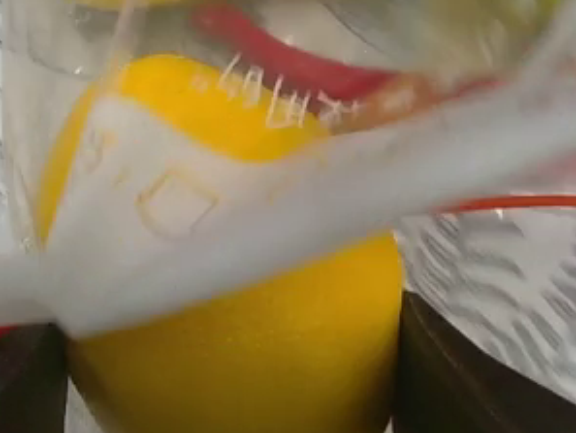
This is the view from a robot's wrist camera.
Let me know the depth of the point at <299, 189>. Report lengths in inches. Roughly is fine.
5
Please verify whether the lens is less than 2 in from the point at <47, 422>. (Y/N)
N
Under 3 in from the camera, the point at <268, 321>? (Y/N)
N
Need depth of the point at <99, 164> from the camera. Report lengths in inches. Roughly is fine.
5
Could you estimate how far the point at <278, 214> is from the camera? Report lengths in inches. Roughly is fine.
5
At what distance from the camera does the point at <144, 133> appear? Report lengths in inches. Roughly is fine.
5
